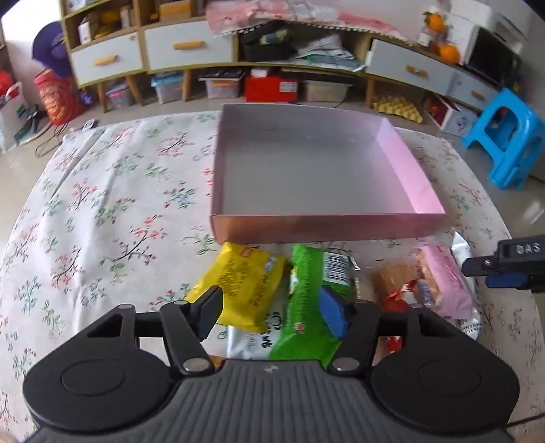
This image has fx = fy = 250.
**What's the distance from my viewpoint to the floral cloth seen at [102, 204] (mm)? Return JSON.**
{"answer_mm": 254}

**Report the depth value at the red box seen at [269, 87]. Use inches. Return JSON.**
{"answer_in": 37.4}

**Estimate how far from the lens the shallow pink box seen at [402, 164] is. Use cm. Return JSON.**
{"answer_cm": 30.9}

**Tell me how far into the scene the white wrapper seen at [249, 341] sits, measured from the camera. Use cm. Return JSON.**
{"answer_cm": 18.0}

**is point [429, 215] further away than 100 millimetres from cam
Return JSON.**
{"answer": true}

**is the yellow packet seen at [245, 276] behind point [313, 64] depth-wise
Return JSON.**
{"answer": false}

